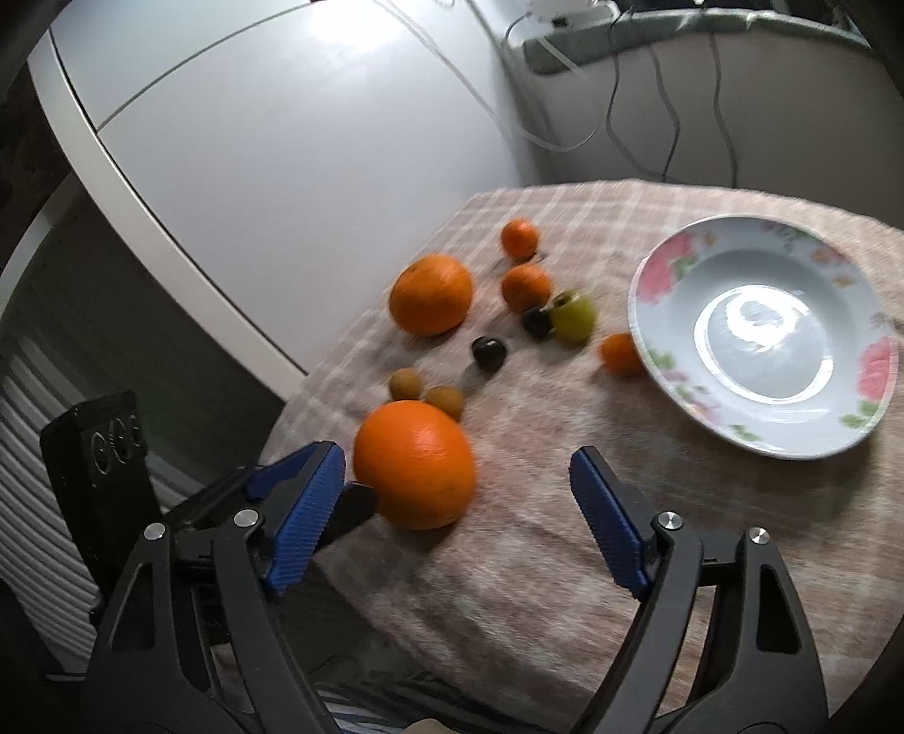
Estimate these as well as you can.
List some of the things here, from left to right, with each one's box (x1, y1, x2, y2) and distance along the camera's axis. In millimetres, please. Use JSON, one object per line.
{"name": "orange fruit", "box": [353, 400, 476, 530], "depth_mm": 156}
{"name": "small brown fruit", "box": [388, 368, 423, 401], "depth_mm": 252}
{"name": "orange fruit", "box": [389, 254, 473, 337], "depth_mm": 266}
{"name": "small brown fruit", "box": [424, 386, 465, 421], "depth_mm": 222}
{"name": "dark round fruit", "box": [471, 337, 507, 372], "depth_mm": 234}
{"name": "orange fruit", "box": [500, 219, 540, 259], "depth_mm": 297}
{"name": "orange fruit", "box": [501, 263, 553, 314], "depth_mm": 245}
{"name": "dark round fruit", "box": [520, 307, 553, 339], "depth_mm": 235}
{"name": "green fruit", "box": [550, 290, 597, 343], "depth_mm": 211}
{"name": "orange fruit", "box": [600, 333, 644, 377], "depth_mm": 181}

